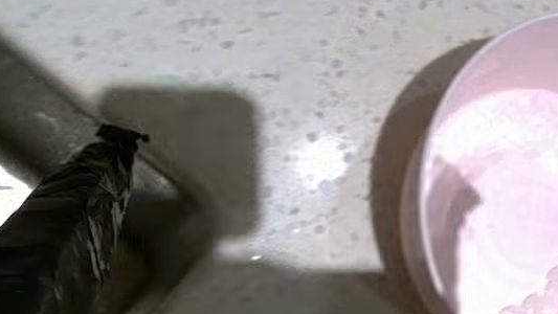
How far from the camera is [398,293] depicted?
220 millimetres

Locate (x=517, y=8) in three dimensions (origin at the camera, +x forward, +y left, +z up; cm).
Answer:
(25.5, -8.9, 5.5)

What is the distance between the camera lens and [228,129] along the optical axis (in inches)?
8.58

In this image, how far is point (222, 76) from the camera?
0.726ft

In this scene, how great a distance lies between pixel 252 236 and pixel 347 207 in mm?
33

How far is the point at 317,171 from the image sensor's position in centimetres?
22.2

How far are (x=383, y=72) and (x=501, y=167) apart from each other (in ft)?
0.176

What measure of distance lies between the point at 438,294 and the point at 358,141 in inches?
2.33

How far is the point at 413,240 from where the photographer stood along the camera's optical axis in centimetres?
20.4

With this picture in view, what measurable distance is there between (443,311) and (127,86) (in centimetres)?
11.8

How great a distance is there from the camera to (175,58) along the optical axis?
0.718 feet

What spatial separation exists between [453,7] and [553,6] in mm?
42

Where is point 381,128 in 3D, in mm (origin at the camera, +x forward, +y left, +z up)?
(231, -35, 9)

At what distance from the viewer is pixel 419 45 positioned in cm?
24.1

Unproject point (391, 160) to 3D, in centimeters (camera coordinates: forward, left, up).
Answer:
(22.9, -3.8, -0.2)

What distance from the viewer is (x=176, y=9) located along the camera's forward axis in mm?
222

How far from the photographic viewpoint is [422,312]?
0.220 meters

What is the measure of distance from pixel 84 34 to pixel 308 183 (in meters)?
0.082
